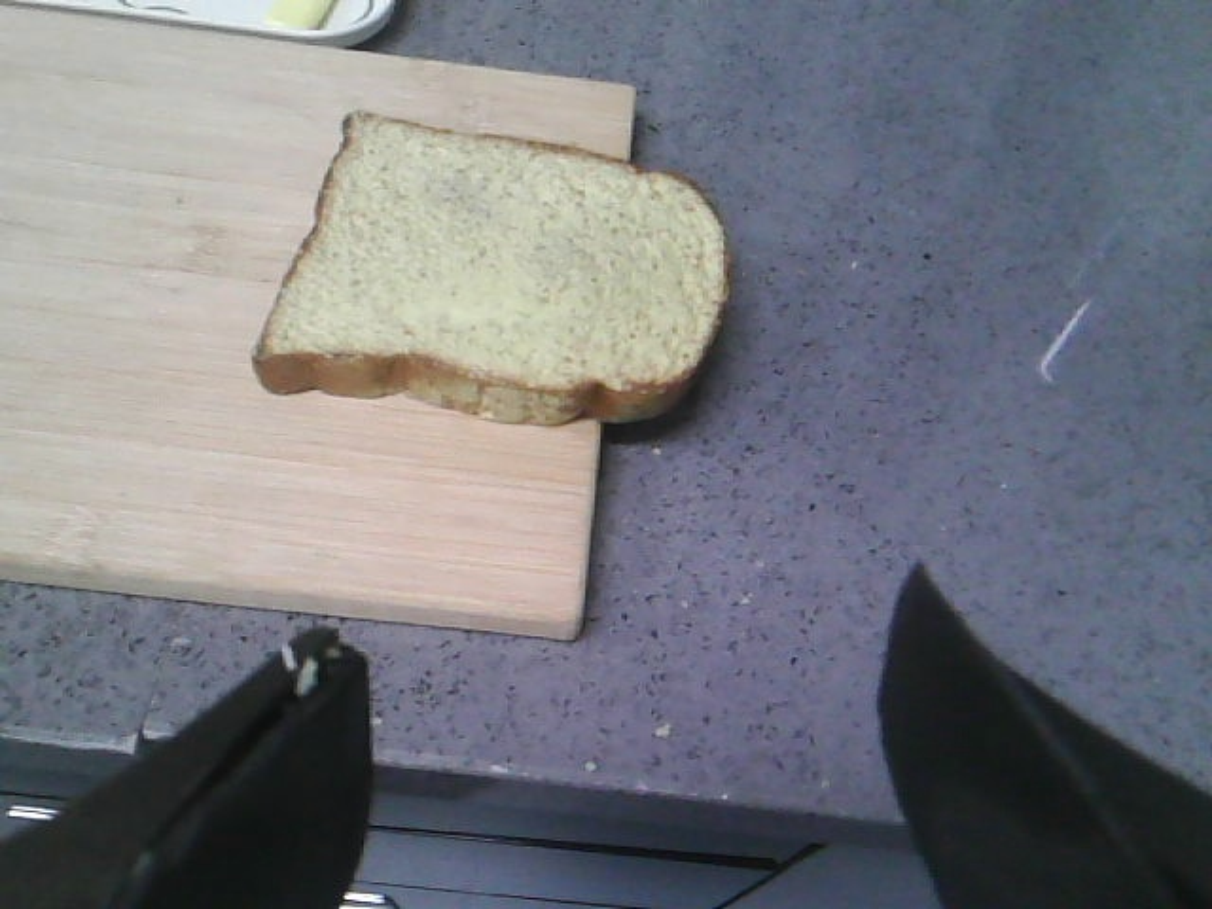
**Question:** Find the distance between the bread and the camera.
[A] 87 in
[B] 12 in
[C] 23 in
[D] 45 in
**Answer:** B

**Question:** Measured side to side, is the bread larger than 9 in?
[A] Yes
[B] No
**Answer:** B

